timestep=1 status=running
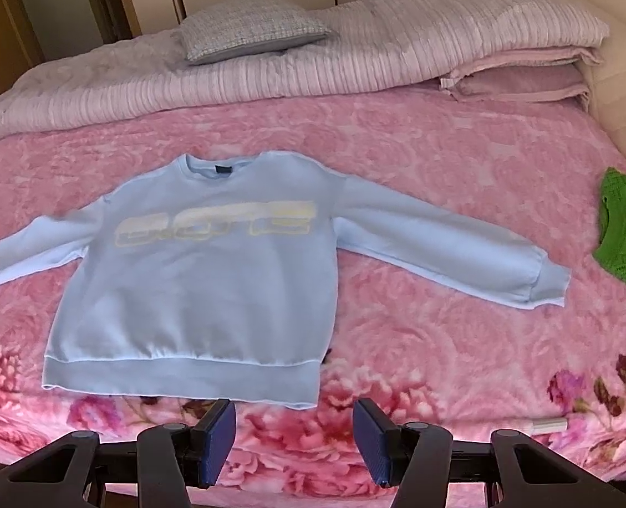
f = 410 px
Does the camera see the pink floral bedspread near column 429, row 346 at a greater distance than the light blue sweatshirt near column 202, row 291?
No
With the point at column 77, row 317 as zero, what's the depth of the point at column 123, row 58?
Roughly 0.617 m
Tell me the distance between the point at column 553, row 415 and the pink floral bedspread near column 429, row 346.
Roughly 0.192 m
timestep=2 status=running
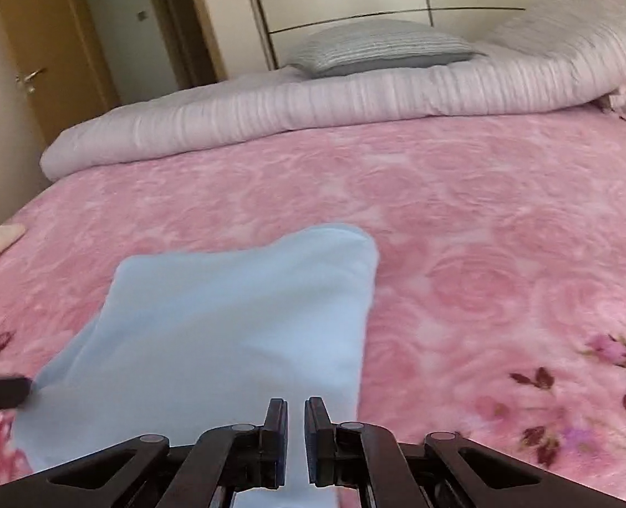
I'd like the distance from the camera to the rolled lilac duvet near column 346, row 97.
Roughly 0.808 m
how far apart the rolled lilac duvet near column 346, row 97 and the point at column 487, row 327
Roughly 0.646 m
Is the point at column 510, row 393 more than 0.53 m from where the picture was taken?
No
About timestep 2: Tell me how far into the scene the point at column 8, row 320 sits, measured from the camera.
Roughly 0.440 m
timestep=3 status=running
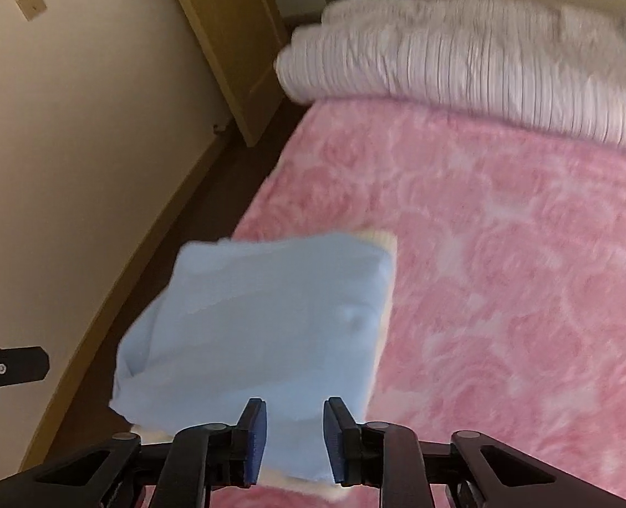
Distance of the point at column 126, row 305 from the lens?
Roughly 1.416 m
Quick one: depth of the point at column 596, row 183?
Roughly 0.540 m
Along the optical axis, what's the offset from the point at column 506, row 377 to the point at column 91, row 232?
Roughly 0.890 m
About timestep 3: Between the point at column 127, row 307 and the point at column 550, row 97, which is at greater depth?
The point at column 127, row 307
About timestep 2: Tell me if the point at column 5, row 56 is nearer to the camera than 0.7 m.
No
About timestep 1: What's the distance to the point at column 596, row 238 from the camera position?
Roughly 0.630 m
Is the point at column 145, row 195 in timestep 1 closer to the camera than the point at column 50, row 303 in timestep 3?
Yes
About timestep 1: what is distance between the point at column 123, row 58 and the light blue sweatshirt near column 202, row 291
Roughly 1.054 m
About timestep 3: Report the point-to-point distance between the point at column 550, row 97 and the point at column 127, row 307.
Roughly 1.431 m
